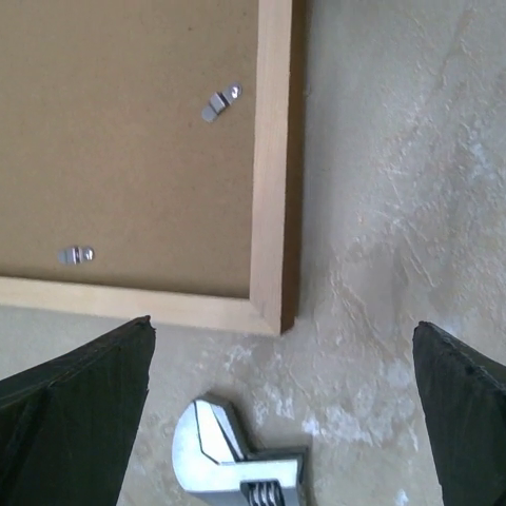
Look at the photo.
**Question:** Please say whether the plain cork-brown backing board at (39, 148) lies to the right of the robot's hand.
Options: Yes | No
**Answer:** No

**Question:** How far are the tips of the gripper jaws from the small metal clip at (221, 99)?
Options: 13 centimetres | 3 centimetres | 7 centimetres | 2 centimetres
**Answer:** 13 centimetres

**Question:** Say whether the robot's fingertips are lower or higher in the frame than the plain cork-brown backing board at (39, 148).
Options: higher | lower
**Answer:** lower

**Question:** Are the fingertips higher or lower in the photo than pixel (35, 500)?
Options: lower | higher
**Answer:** higher

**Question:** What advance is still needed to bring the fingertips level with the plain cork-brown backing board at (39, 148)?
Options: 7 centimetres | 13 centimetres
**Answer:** 13 centimetres

